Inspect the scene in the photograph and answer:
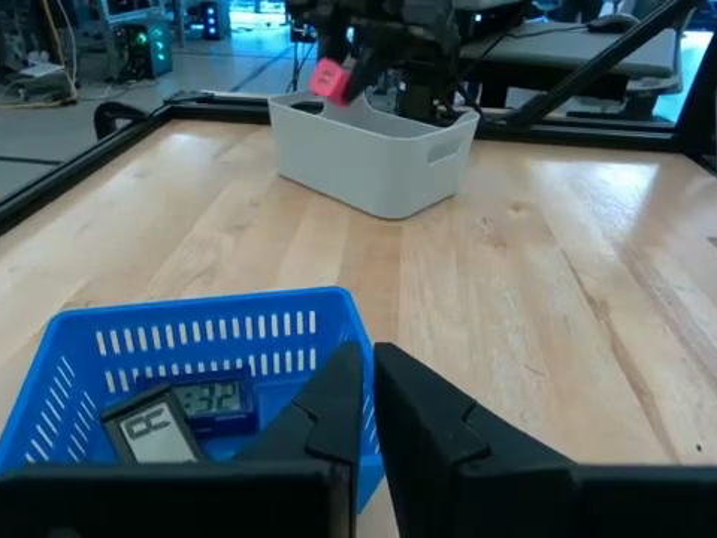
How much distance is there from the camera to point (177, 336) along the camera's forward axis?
256 mm

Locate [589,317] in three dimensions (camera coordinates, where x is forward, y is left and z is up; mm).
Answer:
(368, -168, -36)

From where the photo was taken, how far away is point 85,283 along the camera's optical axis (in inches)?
13.95

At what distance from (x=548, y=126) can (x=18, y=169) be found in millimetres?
2789

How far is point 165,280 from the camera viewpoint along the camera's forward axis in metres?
0.37

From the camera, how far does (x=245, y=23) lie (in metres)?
5.07

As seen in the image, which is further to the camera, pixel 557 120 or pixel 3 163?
pixel 3 163

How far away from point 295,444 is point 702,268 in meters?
0.48

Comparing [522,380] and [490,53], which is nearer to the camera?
[522,380]

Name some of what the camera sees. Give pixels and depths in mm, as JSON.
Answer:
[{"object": "little digital clock", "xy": [203, 402], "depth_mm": 250}]

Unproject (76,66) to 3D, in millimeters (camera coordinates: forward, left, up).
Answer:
(3970, 2427, 1747)

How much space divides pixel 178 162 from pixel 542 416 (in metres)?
0.48

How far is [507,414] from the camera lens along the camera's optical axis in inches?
11.09

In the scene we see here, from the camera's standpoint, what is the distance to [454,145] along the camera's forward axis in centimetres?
48.4

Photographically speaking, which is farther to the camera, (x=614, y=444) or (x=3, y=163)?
(x=3, y=163)

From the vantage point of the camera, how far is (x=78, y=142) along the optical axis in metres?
2.90

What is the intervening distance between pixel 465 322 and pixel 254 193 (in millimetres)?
272

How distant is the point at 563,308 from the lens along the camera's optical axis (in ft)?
1.23
